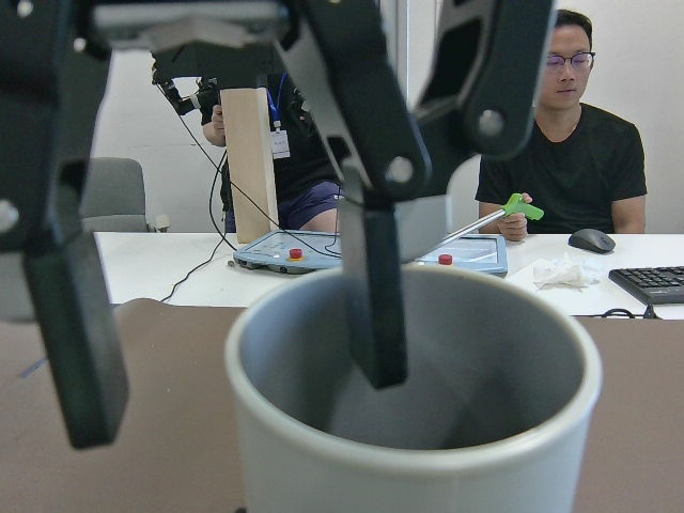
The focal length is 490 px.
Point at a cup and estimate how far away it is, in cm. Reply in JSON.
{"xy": [481, 432], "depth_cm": 15.2}
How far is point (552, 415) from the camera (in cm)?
12.6
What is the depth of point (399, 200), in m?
0.100
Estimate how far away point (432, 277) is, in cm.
14.9
